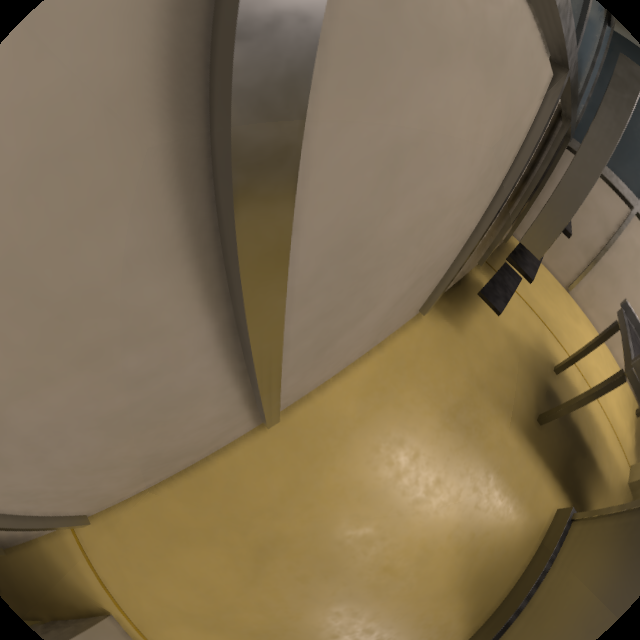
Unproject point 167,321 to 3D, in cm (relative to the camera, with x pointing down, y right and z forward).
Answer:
(0.2, -15.9, 23.3)

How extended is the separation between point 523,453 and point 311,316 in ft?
4.400

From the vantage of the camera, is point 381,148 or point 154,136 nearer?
point 154,136

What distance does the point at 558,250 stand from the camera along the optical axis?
1.820m

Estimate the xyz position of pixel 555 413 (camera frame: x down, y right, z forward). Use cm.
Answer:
(50.0, 126.0, 88.1)

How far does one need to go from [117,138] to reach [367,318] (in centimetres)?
67.1

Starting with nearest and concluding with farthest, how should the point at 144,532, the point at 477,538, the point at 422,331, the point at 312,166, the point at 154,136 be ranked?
the point at 154,136, the point at 312,166, the point at 144,532, the point at 477,538, the point at 422,331

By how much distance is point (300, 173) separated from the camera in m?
0.206

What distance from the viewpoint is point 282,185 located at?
0.160m

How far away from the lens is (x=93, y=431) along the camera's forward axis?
0.250 metres

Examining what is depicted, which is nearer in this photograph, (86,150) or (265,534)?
(86,150)

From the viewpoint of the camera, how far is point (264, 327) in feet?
0.960

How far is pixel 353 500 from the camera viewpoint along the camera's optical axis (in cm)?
74.5

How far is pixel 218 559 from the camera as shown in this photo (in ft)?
1.779

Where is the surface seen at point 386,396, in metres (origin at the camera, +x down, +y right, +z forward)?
(0.316, 0.275, 0.997)

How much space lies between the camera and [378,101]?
0.179 meters

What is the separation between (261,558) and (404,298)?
1030 mm

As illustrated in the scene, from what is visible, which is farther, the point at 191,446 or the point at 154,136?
the point at 191,446

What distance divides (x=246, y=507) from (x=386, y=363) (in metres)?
0.812

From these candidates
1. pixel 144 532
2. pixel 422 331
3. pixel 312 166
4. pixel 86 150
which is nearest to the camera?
pixel 86 150

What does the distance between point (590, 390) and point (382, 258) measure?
1.304 meters

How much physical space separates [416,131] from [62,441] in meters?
0.653

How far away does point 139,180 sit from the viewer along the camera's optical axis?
12.0 cm
